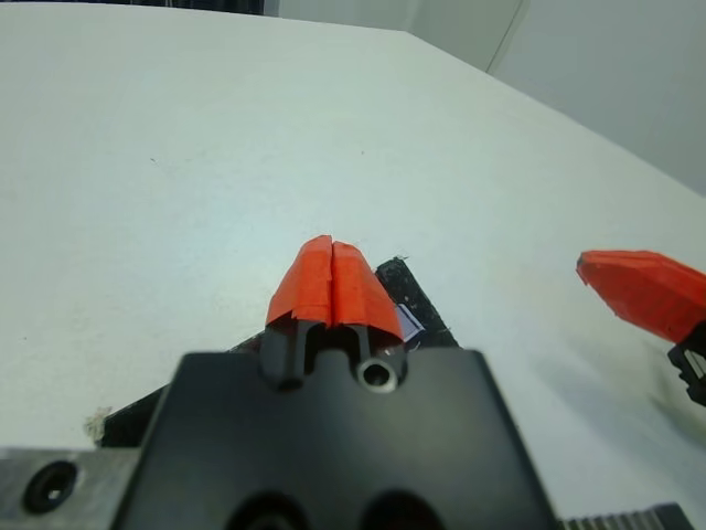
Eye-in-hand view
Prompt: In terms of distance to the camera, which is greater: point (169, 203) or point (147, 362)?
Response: point (169, 203)

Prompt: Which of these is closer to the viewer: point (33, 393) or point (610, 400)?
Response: point (33, 393)

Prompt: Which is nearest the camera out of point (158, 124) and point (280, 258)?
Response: point (280, 258)

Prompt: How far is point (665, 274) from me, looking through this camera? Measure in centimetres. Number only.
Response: 13.5

